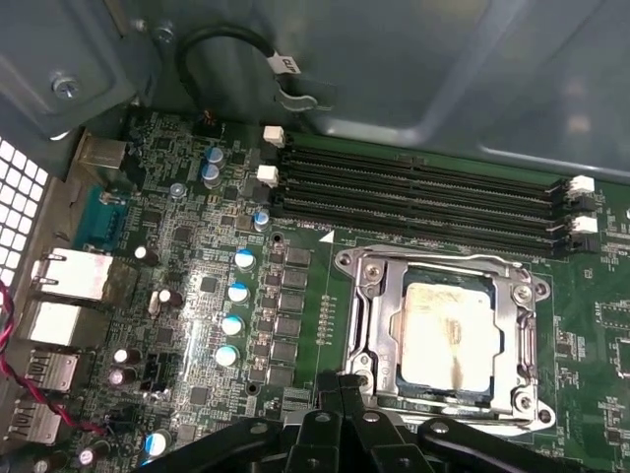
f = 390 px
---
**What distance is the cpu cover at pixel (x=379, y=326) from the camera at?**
roughly 0.167 meters

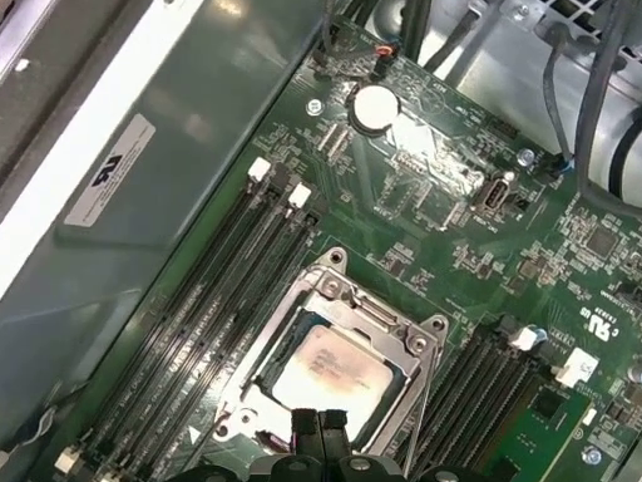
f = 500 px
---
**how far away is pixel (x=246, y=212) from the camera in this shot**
roughly 0.223 meters

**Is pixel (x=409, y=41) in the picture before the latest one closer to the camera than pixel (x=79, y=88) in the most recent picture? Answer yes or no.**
no

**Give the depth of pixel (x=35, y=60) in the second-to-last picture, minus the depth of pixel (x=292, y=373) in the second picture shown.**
-0.109 meters

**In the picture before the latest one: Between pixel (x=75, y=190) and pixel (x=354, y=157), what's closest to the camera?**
pixel (x=75, y=190)

